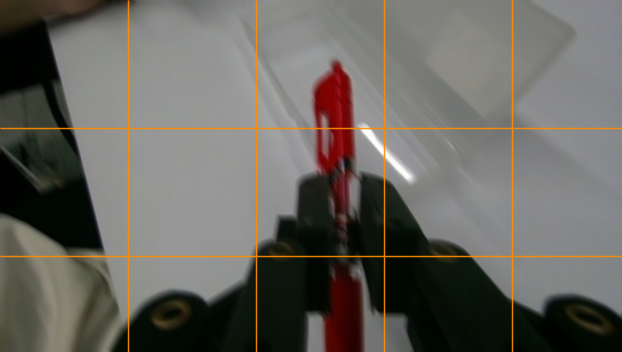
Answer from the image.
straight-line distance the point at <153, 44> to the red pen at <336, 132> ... 27cm
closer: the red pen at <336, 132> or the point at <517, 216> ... the red pen at <336, 132>
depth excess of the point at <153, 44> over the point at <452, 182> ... 12cm
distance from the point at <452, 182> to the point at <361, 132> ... 7cm
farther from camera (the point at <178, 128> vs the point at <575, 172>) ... the point at <178, 128>
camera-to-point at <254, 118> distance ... 24cm
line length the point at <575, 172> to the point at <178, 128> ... 26cm
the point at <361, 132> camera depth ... 22cm
